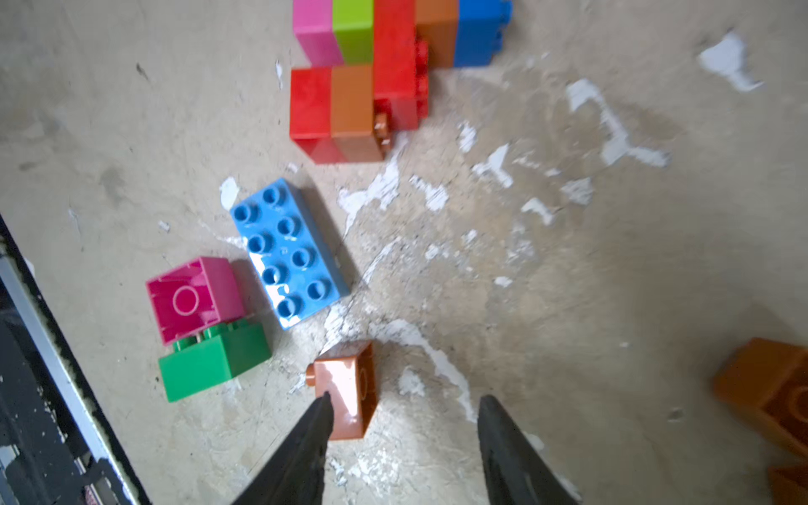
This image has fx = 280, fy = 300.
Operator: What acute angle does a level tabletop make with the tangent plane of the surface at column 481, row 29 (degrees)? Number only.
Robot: 87
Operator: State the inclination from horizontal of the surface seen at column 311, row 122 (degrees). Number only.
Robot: 0
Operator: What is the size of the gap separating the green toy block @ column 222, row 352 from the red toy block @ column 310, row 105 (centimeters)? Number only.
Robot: 8.5
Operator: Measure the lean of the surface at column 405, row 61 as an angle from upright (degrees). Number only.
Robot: 89
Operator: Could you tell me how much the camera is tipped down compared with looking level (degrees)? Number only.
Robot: 84
